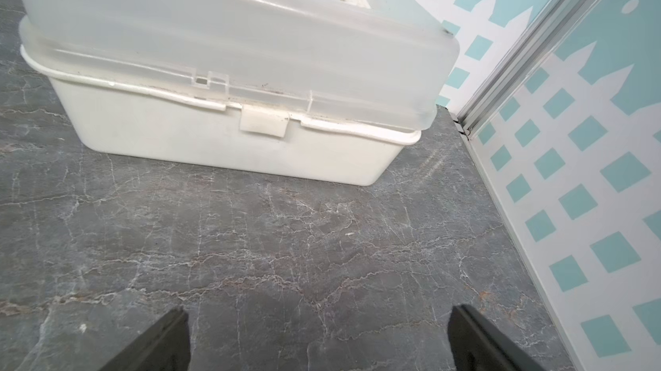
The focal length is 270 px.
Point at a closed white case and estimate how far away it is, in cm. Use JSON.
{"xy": [232, 141], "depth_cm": 21.0}
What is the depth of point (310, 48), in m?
0.171
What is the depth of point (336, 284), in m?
0.197
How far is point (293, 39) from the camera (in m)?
0.166
